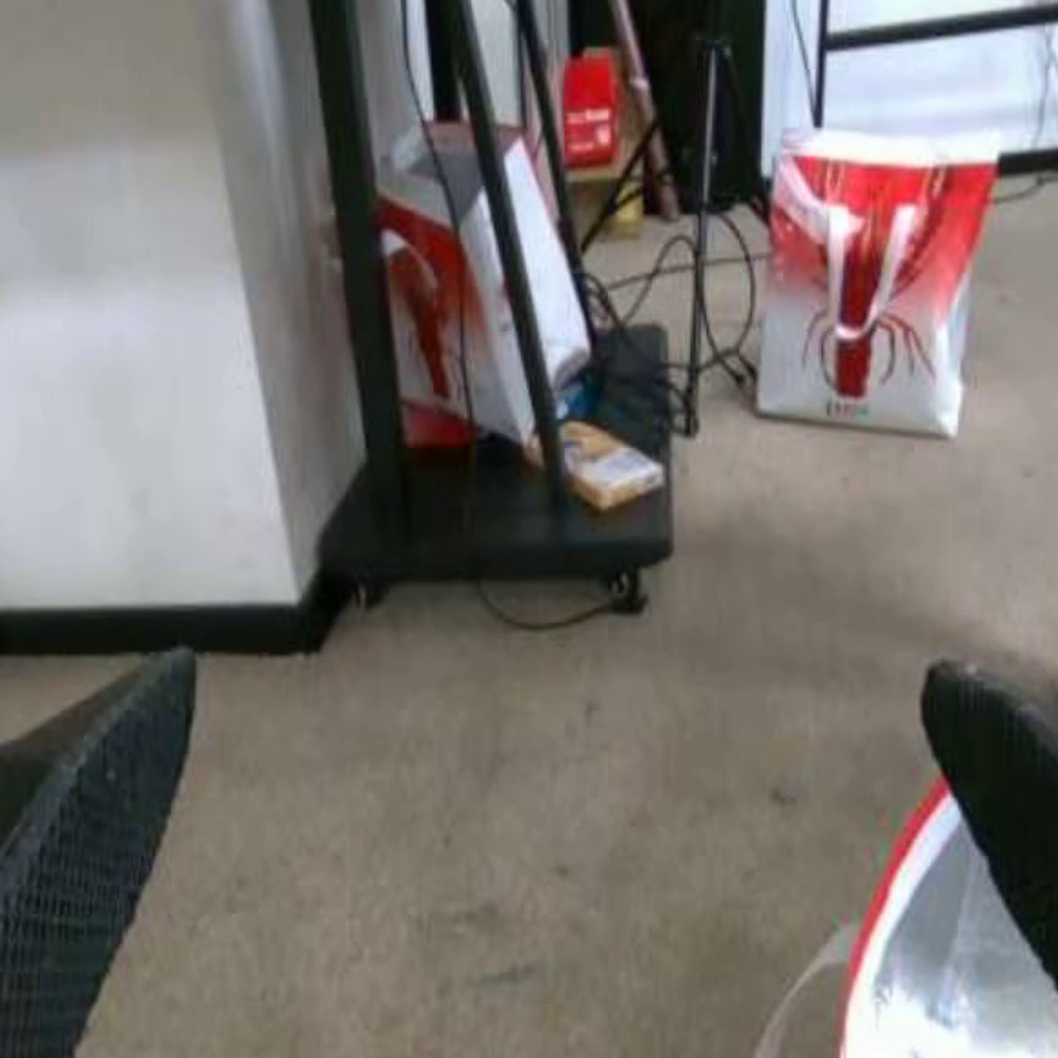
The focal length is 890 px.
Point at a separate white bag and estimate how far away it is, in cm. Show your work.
Position in the image: (880, 284)
Edges: (770, 263), (969, 288)
Apparent size = √((969 − 770)² + (288 − 263)²) = 201 px
Real size ≈ 26.4 cm
Distance from the camera = focal length × real size / apparent size = 890 × 26.4 / 201 = 116.9 cm
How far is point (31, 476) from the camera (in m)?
0.994
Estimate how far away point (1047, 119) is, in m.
2.471
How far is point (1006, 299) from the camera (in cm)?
170.5
